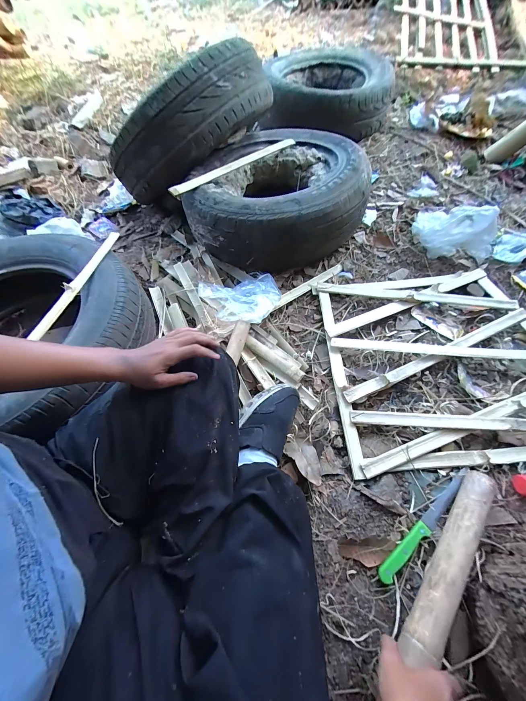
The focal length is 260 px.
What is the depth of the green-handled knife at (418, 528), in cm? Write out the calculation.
Edges: (466, 470), (379, 579)
Real size parallel to the image plane ≈ 24.3 cm
Size in pixels = √((466 − 379)² + (579 − 470)²) = 139 px
Distance = focal length × real size ÷ size in pixels = 260 × 24.3 ÷ 139 = 45.5 cm
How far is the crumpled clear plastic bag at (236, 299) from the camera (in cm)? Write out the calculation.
Edges: (200, 298), (278, 288)
Real size parallel to the image plane ≈ 20.2 cm
Size in pixels = √((278 − 200)² + (298 − 288)²) = 79 px
Distance = focal length × real size ÷ size in pixels = 260 × 20.2 ÷ 79 = 66.5 cm
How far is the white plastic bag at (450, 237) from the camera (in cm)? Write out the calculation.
Edges: (411, 232), (497, 232)
Real size parallel to the image plane ≈ 25.3 cm
Size in pixels = 497 − 411 = 86 px
Distance = focal length × real size ÷ size in pixels = 260 × 25.3 ÷ 86 = 76.5 cm
